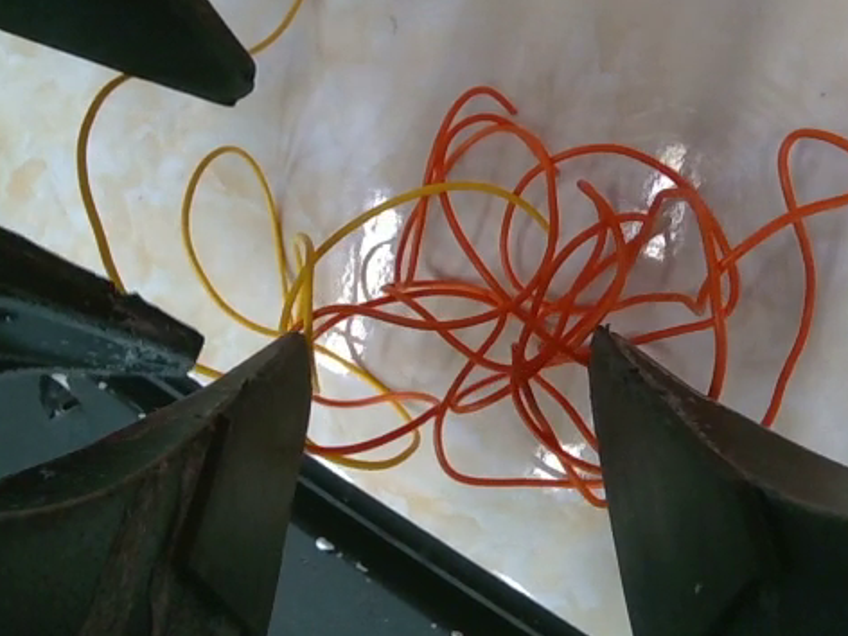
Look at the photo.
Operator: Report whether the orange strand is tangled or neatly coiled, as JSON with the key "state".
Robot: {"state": "tangled"}
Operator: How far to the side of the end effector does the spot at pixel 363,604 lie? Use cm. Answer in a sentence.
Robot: The side-to-side move that centers the gripper on the spot at pixel 363,604 is 2.6 centimeters to the left.
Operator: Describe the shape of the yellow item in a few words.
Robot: long, thin and looping
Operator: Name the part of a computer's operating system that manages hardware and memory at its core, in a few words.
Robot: the kernel
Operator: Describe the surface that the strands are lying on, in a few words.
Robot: a shiny, pale, marbled surface
